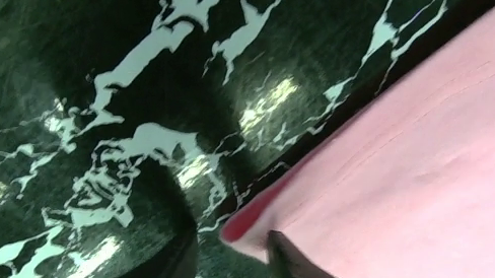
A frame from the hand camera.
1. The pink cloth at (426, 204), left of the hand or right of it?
right
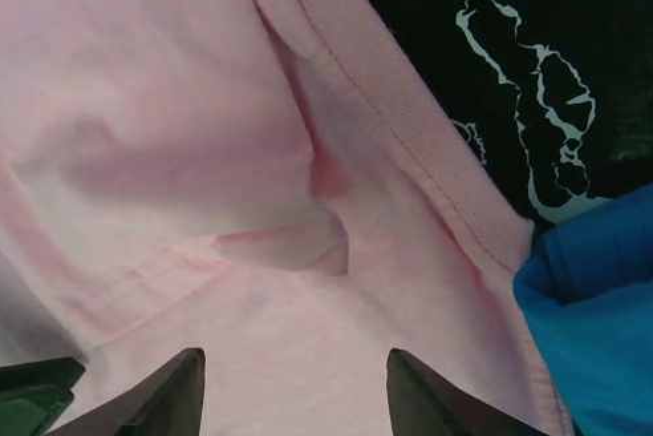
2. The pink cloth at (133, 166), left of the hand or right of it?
left
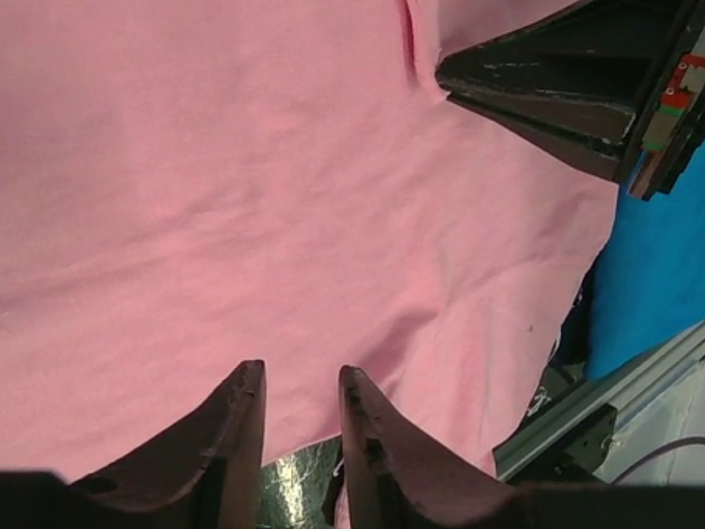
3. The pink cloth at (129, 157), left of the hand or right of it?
left
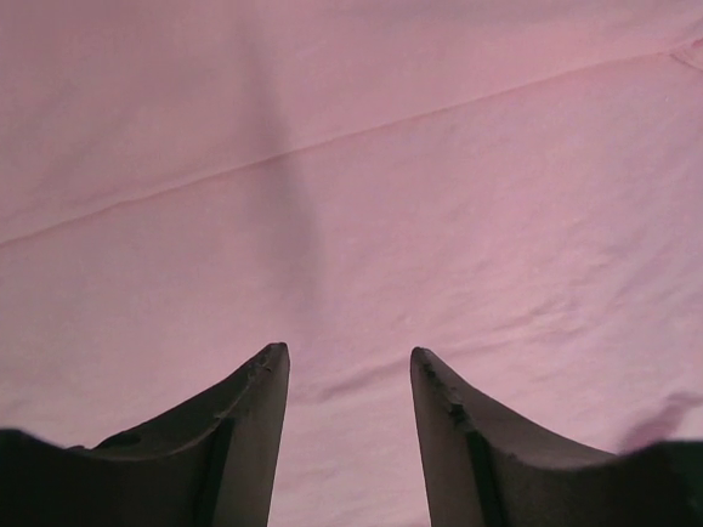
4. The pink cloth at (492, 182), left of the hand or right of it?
right
